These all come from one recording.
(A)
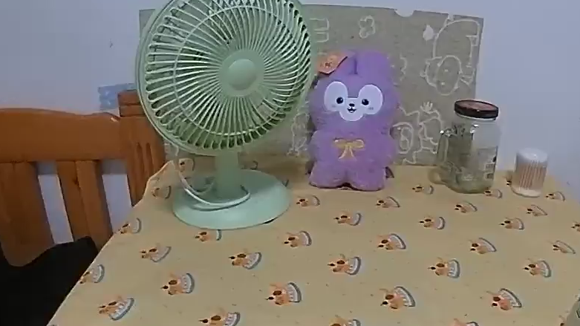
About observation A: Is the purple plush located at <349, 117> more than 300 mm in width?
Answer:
no
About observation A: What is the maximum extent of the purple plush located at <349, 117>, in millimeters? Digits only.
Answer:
223
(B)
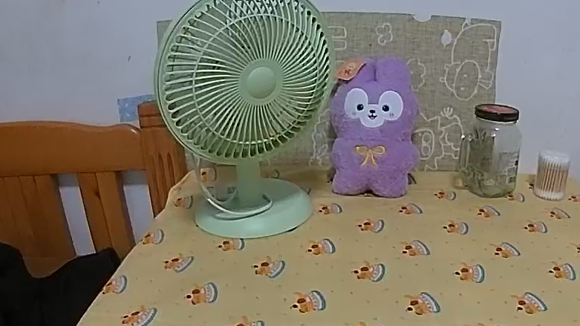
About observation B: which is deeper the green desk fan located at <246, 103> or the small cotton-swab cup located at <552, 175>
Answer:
small cotton-swab cup
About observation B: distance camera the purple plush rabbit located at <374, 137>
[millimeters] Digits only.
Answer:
690
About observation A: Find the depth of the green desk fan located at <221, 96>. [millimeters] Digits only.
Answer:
474
